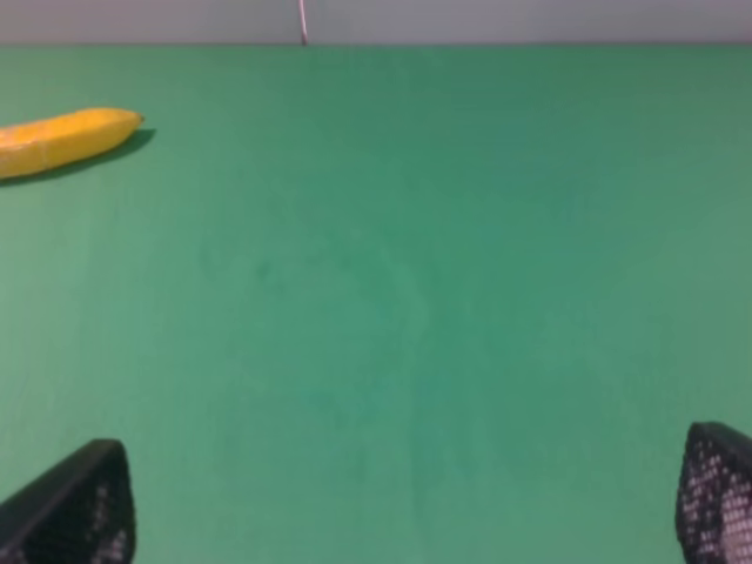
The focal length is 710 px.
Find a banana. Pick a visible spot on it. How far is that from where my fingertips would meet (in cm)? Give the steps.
Where the fingertips would meet: at (393, 461), depth ≈ 12.0 cm
Banana: at (35, 147), depth ≈ 52.3 cm
Ahead = object depth − fingertip depth = 52.3 − 12.0 = 40.3 cm
Right of the fingertips ≈ -25.0 cm
Down from the fingertips ≈ -12.8 cm
Distance = √(ahead² + right² + down²) = √(40.3² + (-25.0)² + (-12.8)²) = 49.1 cm
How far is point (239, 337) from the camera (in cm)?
44.7
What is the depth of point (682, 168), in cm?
56.2
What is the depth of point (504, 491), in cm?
38.3
